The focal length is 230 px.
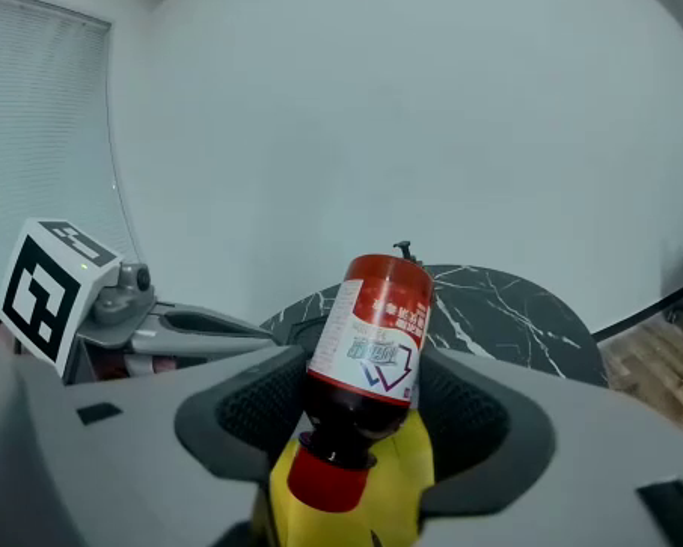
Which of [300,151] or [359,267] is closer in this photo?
[359,267]

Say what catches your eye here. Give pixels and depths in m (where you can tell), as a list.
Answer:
- yellow box (355, 519)
- bottle (368, 344): 0.086 m

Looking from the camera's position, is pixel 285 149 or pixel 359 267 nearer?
pixel 359 267

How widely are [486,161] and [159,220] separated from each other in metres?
1.494

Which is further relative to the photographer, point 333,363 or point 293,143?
point 293,143

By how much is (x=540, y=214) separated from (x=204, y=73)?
5.186 feet

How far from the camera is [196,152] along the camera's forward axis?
849 millimetres

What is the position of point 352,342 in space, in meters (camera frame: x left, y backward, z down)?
(-0.004, -0.088, 0.027)

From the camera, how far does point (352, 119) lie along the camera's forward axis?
0.692 m

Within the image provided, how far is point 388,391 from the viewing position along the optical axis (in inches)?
3.19

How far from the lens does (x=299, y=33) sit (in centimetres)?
59.7

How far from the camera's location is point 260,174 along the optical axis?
2.708ft

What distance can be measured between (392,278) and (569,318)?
45.3 centimetres

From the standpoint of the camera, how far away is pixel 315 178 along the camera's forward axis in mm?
793

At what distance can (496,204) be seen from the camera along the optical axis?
2.269ft

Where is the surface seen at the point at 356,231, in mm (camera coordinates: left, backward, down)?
(-55, -836, -157)

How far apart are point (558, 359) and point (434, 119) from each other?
2.548 ft

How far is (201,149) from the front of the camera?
841 mm
